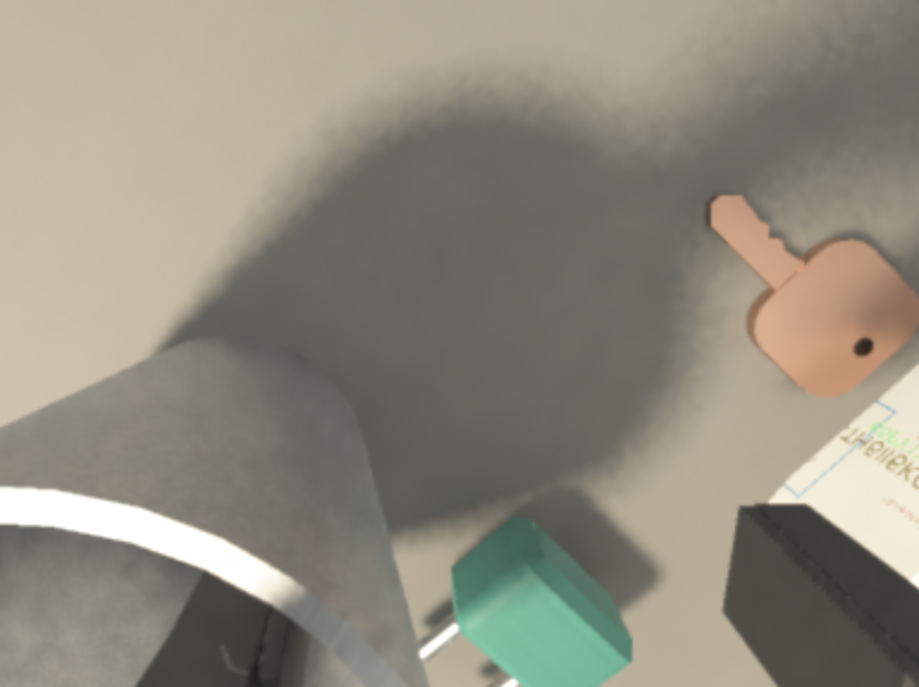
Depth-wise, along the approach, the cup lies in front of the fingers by 2.2 cm.
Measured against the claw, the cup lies left.
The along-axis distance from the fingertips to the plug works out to 2.8 cm.
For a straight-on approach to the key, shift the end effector 6.4 cm to the right and 2.6 cm up.
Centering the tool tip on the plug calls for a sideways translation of 1.0 cm to the right.
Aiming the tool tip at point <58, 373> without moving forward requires 8.6 cm to the left and 1.0 cm up.
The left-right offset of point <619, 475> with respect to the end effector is 3.1 cm to the right.
